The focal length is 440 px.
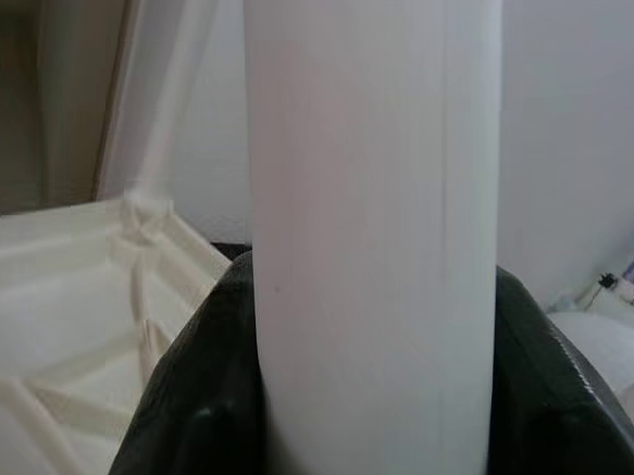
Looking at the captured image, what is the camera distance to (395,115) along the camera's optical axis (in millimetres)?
55

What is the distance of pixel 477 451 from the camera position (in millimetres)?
58

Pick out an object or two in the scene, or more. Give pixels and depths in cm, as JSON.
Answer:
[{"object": "leg", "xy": [370, 233], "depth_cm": 5.5}]

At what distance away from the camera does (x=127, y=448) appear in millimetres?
55

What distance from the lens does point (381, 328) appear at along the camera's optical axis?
0.180ft

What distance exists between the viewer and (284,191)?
0.058m

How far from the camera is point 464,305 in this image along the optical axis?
57 mm

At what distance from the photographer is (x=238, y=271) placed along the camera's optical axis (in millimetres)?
69

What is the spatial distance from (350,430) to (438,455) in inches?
0.46

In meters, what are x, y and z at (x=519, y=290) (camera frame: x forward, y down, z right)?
(0.067, 0.008, 0.031)

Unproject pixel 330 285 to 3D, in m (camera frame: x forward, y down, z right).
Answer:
(0.056, 0.006, 0.002)

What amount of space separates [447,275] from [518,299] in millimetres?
17

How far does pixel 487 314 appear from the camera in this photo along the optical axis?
60 mm

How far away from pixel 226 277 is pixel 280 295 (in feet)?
0.044
